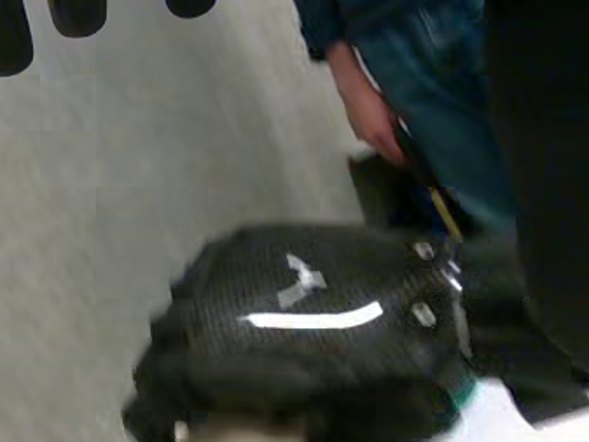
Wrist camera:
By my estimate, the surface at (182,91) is 120.7 cm from the camera.
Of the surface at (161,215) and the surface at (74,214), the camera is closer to the surface at (74,214).
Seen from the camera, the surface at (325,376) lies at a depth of 22.5 cm.
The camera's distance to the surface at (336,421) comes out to 23.2 cm.
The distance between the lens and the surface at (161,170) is 108.7 cm.
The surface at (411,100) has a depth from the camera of 121.6 cm.
